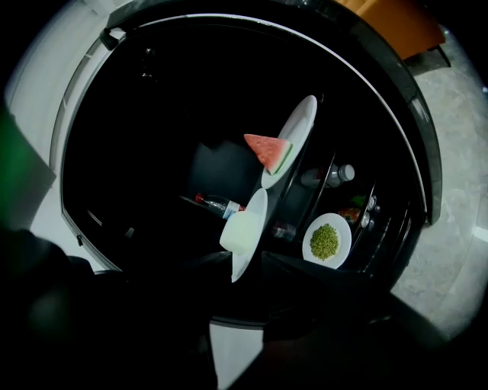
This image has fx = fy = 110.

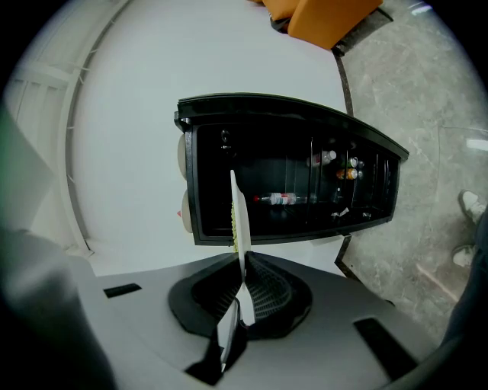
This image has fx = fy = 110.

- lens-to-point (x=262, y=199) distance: 0.589 m
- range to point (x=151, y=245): 0.691 m
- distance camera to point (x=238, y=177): 0.593 m
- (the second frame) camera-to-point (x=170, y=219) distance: 0.666 m
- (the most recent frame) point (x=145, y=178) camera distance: 0.602 m
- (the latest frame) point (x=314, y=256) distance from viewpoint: 0.739 m
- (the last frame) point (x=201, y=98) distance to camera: 0.199 m
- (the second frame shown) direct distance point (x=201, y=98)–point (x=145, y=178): 0.678 m
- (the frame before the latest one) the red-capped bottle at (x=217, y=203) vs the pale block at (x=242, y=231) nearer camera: The pale block
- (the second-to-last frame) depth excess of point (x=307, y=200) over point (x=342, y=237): 0.196 m
